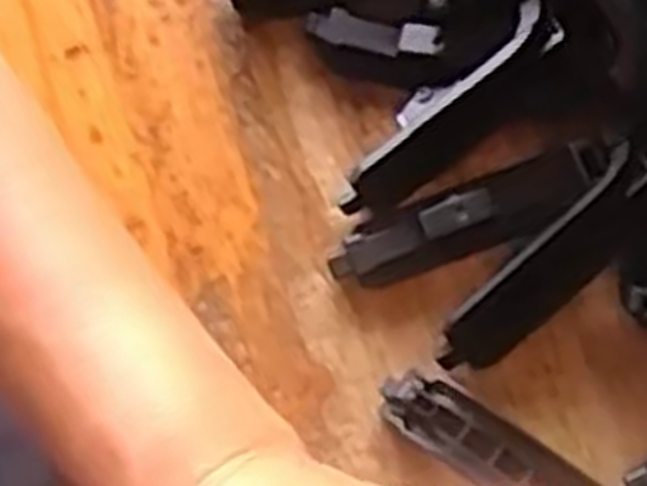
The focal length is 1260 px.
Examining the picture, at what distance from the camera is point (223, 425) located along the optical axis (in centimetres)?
26.3

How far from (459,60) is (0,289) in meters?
0.14

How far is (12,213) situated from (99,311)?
1.26 inches

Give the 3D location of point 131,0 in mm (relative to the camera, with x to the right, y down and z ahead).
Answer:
(-53, -68, 354)

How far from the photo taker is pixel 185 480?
0.26m

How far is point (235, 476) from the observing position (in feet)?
0.84

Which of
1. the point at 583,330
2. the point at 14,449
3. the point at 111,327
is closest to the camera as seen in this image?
the point at 111,327

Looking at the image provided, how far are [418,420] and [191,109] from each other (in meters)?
0.11

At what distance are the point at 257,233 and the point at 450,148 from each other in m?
0.06

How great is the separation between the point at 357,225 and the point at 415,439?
59 mm

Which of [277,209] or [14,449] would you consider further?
[14,449]

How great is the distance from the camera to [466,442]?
0.32m

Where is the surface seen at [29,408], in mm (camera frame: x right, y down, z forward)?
(-62, 35, 268)

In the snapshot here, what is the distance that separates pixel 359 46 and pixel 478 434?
10.9 cm

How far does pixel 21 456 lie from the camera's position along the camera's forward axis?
48.3cm

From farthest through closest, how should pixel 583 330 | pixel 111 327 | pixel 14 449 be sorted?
pixel 14 449 > pixel 583 330 > pixel 111 327

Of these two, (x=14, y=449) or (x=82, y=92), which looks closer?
(x=82, y=92)

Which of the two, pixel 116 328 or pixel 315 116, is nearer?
pixel 116 328

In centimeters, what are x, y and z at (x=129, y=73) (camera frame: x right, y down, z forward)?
(-5.3, -4.7, 35.1)

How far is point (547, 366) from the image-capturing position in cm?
33.4

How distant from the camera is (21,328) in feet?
0.89

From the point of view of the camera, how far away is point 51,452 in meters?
0.27

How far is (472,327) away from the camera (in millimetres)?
323
